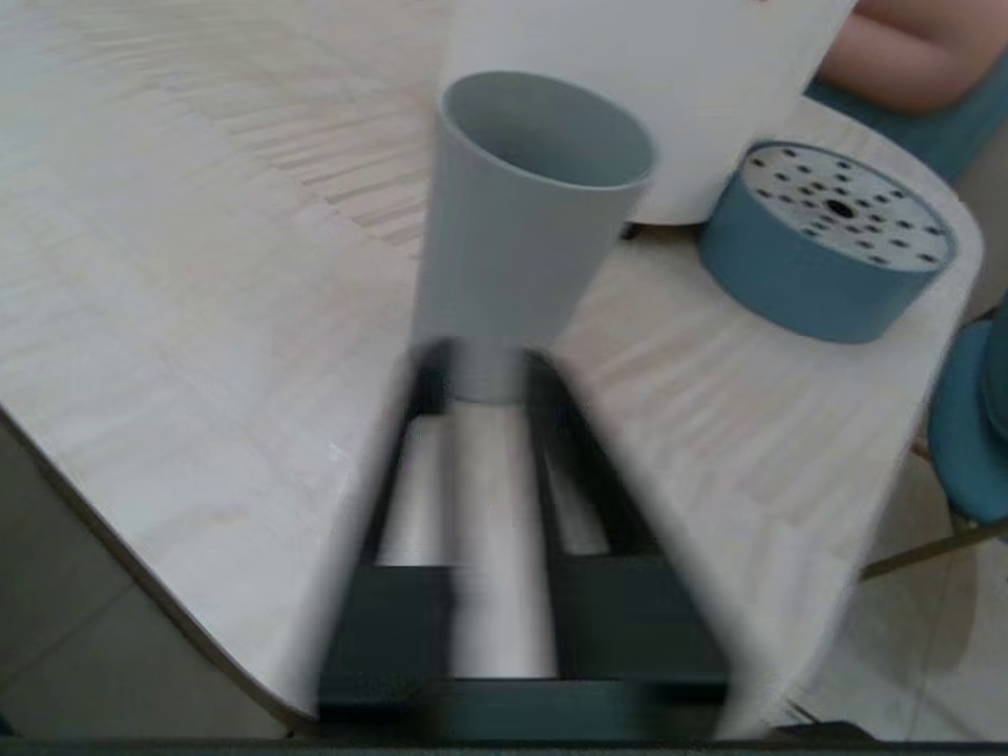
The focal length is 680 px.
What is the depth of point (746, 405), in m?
0.336
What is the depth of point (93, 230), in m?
0.341
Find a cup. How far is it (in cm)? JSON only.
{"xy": [544, 153], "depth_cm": 28.2}
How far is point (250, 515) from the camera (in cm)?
24.7
